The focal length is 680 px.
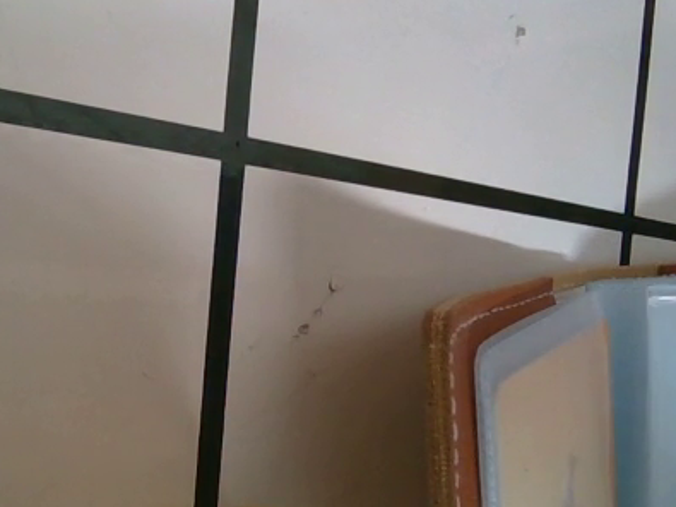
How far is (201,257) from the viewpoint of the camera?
9.4 centimetres

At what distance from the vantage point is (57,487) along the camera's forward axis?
0.082 meters

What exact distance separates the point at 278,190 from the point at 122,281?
0.090 feet

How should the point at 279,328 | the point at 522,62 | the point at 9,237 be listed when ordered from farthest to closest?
the point at 522,62, the point at 279,328, the point at 9,237

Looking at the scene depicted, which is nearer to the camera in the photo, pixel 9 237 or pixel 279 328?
pixel 9 237

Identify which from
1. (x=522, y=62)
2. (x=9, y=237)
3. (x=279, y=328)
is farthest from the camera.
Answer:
(x=522, y=62)

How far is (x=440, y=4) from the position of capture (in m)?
0.121

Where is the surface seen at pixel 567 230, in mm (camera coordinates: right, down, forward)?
(46, -4, 144)

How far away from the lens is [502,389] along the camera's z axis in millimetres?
99

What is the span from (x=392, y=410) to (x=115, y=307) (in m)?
0.053

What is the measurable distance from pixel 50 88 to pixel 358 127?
0.049 m

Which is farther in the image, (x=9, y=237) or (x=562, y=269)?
(x=562, y=269)

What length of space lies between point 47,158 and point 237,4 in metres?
0.036

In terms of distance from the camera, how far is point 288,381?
10.3 centimetres

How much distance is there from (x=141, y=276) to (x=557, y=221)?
0.089 metres

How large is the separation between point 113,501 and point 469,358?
5.2 cm

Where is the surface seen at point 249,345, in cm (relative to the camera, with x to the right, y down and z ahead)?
(-1.3, 1.4, 9.9)

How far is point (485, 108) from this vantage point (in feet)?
0.422

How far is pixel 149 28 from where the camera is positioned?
89mm

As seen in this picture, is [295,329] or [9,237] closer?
[9,237]

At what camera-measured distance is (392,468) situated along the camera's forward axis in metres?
0.117

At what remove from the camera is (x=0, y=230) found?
3.05 inches

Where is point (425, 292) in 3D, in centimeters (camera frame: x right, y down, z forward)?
(1.5, 0.7, 12.1)
